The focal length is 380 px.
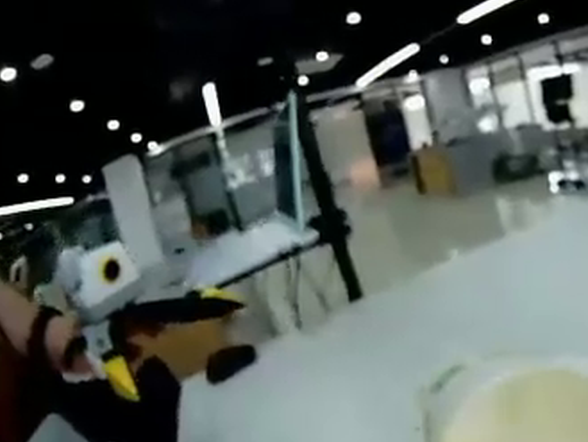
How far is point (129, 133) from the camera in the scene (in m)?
5.870

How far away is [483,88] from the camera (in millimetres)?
5426

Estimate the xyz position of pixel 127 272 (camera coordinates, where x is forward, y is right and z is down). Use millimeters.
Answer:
(382, -183, 45)

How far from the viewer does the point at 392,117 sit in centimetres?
626.4

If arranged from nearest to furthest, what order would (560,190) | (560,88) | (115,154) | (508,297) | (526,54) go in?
(508,297), (560,88), (560,190), (526,54), (115,154)

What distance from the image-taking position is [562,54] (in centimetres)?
450.8

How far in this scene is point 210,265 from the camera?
2.491 ft

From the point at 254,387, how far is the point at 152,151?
6.999 meters

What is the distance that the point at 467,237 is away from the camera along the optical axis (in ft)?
11.256

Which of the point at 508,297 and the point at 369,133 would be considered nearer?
the point at 508,297

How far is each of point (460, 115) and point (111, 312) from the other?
6197mm

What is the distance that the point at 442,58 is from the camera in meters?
5.614

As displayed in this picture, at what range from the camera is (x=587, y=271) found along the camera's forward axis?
0.470m

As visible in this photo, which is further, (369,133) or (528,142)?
(369,133)

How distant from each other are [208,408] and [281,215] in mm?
460

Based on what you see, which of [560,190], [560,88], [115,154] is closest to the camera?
[560,88]

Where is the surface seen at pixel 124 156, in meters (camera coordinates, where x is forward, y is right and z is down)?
(6.563, -3.250, -1.272)

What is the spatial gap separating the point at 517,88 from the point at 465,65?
0.942m

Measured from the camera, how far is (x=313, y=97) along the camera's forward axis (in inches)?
251.02

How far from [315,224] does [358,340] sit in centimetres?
32.3

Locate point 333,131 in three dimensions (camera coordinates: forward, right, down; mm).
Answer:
(6445, 609, -1539)

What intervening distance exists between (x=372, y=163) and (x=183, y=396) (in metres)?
6.212
